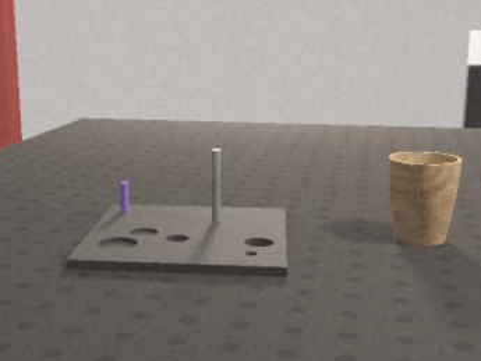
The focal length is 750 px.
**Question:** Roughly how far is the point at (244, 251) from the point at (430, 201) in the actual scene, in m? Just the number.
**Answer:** 0.16

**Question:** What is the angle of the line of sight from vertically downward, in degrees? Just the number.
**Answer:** 77

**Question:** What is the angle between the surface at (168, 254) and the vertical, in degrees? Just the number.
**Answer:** 90

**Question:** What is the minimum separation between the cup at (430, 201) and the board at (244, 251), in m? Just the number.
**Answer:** 0.09

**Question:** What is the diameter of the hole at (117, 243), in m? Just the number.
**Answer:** 0.03

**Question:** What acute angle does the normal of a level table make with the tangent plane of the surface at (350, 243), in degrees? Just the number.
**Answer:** 90

